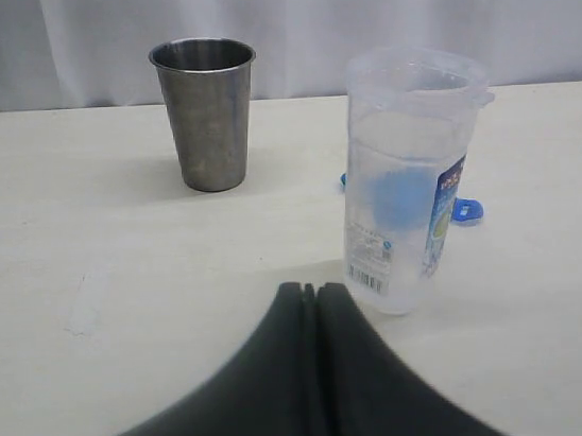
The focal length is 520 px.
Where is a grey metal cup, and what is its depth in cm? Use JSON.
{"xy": [203, 73], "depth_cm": 41.4}
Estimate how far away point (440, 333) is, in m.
0.354
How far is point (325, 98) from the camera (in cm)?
69.5
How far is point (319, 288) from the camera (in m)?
0.110
